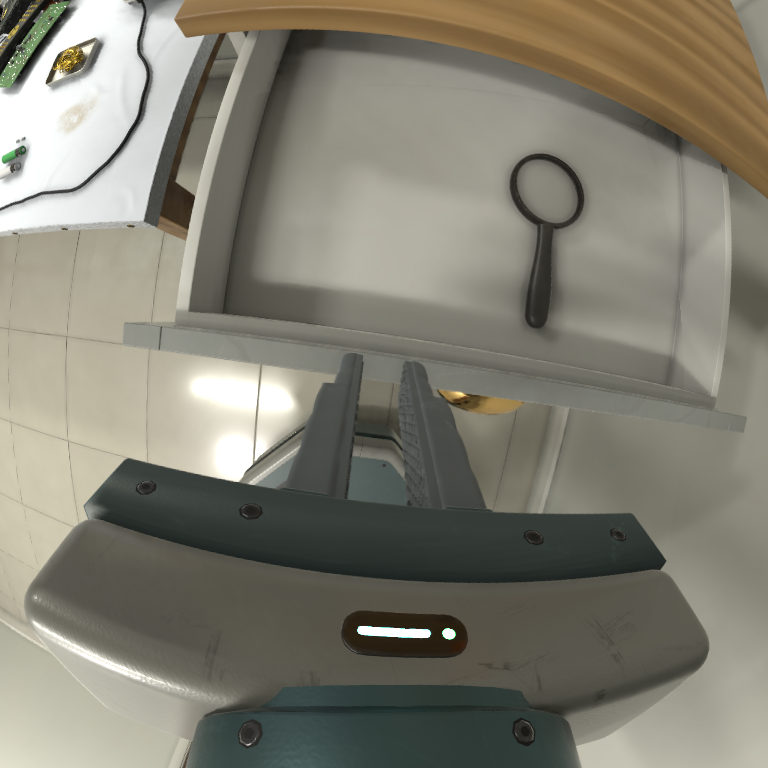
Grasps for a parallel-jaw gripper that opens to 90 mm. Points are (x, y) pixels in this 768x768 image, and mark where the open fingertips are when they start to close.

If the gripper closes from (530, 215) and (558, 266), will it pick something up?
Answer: No

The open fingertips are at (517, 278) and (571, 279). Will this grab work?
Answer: No

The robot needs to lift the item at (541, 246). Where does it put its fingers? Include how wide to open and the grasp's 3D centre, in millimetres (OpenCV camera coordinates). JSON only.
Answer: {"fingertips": [[523, 237], [570, 239]], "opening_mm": 56, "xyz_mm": [166, -148, 344]}

